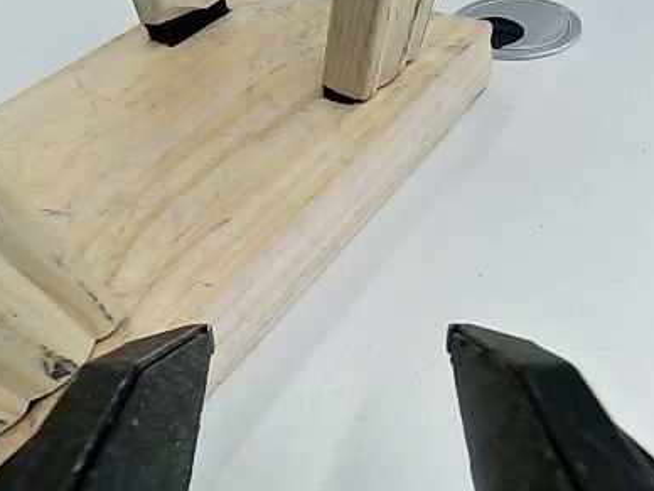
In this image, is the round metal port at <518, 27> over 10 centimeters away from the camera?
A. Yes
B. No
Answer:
A. Yes
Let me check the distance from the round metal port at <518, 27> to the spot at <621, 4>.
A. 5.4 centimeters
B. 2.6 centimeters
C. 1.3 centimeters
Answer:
A. 5.4 centimeters
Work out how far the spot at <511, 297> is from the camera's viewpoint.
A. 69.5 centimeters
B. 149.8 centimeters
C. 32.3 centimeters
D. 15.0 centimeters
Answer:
D. 15.0 centimeters
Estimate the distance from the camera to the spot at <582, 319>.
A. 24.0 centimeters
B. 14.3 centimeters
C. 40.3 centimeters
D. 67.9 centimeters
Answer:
B. 14.3 centimeters
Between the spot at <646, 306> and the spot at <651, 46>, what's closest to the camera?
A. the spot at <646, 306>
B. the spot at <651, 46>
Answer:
A. the spot at <646, 306>
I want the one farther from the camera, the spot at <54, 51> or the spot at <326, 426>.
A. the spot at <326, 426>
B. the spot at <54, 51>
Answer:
B. the spot at <54, 51>
